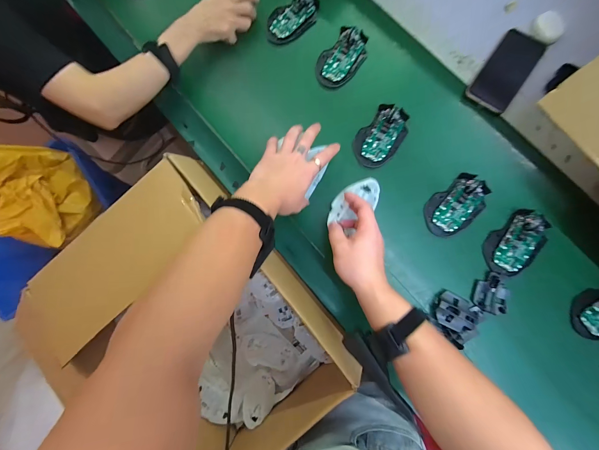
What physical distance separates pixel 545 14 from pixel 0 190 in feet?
4.81

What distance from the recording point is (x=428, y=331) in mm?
312

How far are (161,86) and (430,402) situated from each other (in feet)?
2.05

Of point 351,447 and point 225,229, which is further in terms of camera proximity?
point 351,447

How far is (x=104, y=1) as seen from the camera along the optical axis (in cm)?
57.8

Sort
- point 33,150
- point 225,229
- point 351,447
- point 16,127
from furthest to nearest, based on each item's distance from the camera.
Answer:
1. point 16,127
2. point 33,150
3. point 351,447
4. point 225,229

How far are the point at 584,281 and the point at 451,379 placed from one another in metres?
0.34

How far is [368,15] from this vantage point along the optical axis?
0.51 m

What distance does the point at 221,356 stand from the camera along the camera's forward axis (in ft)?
2.05

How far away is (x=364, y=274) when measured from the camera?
345mm

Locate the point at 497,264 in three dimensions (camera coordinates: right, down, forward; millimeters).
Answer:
(326, 65, 439)

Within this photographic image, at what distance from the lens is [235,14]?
1.644 feet

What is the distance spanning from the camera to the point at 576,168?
0.43 metres

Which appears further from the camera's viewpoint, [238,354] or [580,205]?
[238,354]

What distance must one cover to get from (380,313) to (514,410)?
0.15 m

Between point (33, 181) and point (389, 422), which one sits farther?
point (33, 181)

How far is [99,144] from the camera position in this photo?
0.84m

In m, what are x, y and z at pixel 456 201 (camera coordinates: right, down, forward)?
(0.267, -0.039, 0.452)

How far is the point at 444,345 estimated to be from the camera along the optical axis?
0.30m

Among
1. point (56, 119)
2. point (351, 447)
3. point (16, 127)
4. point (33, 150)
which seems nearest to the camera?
point (351, 447)

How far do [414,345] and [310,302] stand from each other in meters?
0.19

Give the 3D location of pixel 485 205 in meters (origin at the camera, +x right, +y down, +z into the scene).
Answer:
(0.313, -0.032, 0.448)

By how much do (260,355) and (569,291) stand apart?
1.886 feet
